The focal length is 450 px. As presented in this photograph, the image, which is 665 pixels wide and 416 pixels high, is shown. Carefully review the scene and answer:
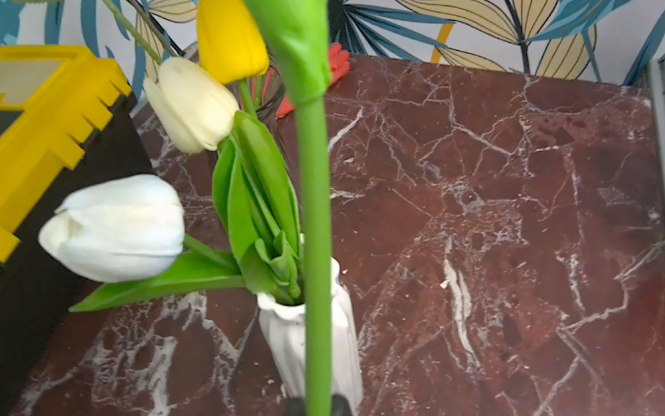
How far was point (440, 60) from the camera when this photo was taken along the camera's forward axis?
0.76 metres

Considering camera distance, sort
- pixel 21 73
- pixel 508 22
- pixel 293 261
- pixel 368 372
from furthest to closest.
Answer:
1. pixel 508 22
2. pixel 21 73
3. pixel 368 372
4. pixel 293 261

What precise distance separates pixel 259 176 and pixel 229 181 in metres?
0.02

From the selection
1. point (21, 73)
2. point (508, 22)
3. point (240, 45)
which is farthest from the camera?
point (508, 22)

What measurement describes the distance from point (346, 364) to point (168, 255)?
0.629 feet

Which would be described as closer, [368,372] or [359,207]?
[368,372]

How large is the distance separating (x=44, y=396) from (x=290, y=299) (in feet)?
1.07

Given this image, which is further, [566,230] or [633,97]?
[633,97]

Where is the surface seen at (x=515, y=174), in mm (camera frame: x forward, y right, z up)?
(542, 217, 40)

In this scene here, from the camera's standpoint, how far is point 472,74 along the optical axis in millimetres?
665

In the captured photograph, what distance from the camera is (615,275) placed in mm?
453

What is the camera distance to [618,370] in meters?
0.40

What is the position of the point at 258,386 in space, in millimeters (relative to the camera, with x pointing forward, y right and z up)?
(423, -68, -149)

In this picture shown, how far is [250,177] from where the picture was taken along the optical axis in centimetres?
21.2

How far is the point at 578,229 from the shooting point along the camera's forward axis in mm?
489

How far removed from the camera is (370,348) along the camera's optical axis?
43.3 centimetres

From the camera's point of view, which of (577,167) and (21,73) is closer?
(21,73)

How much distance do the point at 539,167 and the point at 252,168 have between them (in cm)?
43.7

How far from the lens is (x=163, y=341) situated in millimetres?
458

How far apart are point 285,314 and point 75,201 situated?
13.9 cm

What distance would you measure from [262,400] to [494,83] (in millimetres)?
499

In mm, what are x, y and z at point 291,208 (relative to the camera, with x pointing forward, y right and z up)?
(247, -23, 1)

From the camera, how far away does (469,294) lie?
456mm
